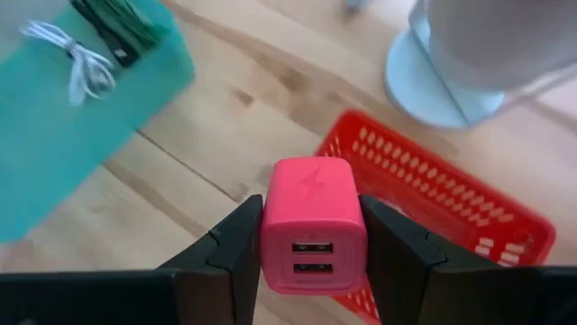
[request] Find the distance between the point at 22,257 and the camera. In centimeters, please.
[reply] 25.9 centimeters.
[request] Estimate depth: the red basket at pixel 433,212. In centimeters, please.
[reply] 23.6 centimeters.
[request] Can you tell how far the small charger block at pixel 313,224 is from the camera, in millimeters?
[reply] 83 millimeters.
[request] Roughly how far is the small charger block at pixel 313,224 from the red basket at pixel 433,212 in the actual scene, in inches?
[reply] 7.5 inches.
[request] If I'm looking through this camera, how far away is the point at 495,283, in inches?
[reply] 1.8 inches.
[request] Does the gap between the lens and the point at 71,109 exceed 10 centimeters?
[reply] Yes.
